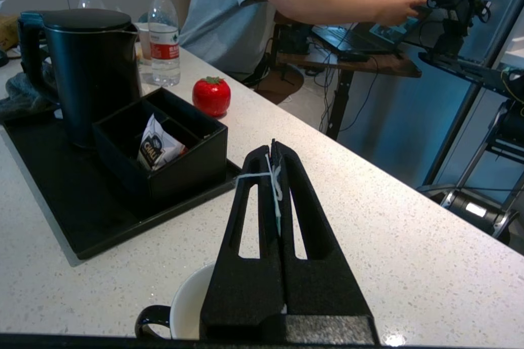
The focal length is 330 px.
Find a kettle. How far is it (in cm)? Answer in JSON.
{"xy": [91, 35], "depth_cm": 42.8}
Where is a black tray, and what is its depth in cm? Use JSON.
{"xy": [102, 216], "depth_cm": 40.3}
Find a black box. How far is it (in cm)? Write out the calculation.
Position in the image: (196, 169)
Edge pixels: (115, 174), (217, 120)
Size in pixels = √((217 − 115)² + (174 − 120)²) = 115 px
Physical size ≈ 15.7 cm
Depth = focal length × physical size / size in pixels = 330 × 15.7 / 115 = 45.1 cm
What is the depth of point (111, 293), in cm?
32.4
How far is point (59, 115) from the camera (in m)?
0.565
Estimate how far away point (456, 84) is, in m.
1.330
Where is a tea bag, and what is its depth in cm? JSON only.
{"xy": [160, 147], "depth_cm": 40.7}
